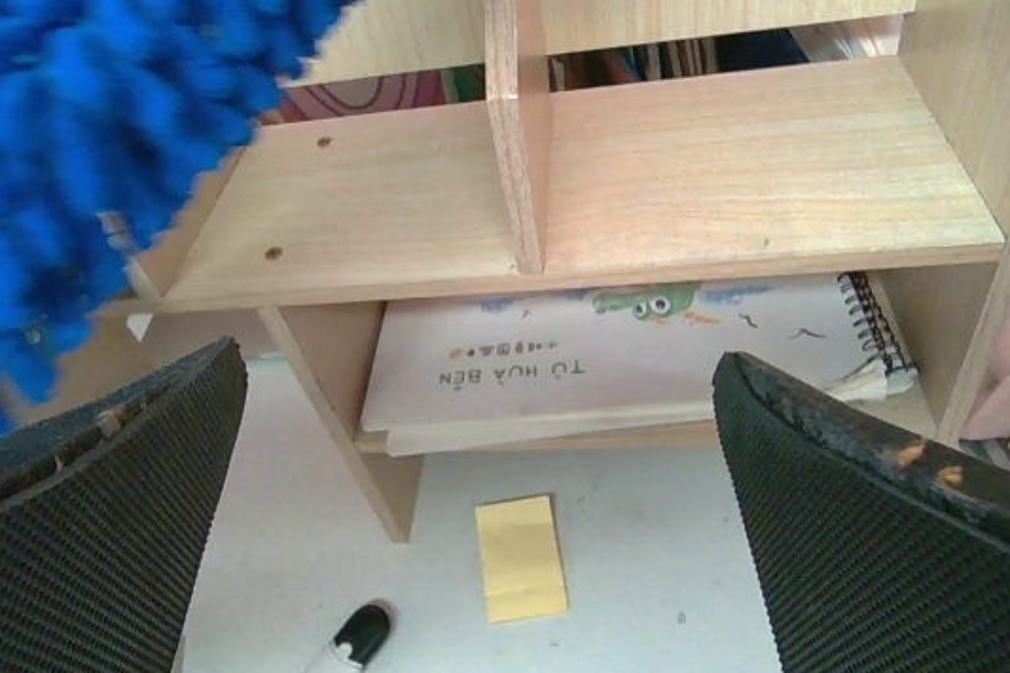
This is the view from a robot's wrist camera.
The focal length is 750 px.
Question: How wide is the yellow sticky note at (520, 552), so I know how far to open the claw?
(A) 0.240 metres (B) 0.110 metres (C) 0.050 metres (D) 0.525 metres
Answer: (C)

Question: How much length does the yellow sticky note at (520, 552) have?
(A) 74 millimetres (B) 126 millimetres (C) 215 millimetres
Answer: (A)

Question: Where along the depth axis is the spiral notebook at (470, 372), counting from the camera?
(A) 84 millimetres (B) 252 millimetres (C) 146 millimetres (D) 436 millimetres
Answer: (D)

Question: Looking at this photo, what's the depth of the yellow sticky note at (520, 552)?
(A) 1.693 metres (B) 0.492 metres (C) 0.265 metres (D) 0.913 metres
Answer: (B)

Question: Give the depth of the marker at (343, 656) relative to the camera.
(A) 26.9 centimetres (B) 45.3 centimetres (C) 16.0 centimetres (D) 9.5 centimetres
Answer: (B)

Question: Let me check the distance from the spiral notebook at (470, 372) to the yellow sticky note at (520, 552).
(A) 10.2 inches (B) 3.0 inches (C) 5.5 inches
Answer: (C)

